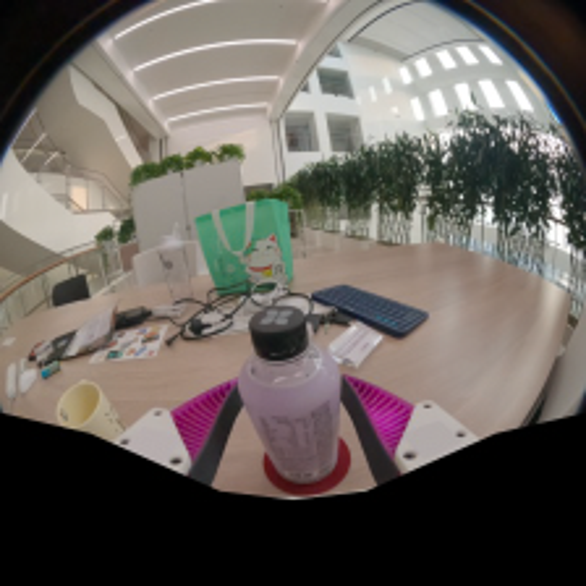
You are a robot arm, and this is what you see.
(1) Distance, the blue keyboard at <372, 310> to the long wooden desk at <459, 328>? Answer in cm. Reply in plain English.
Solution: From the blue keyboard at <372, 310> to the long wooden desk at <459, 328> it is 19.6 cm.
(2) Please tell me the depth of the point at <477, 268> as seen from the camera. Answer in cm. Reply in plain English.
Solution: In this image, the depth of the point at <477, 268> is roughly 71.2 cm.
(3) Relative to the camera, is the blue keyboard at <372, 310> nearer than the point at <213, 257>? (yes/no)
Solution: Yes.
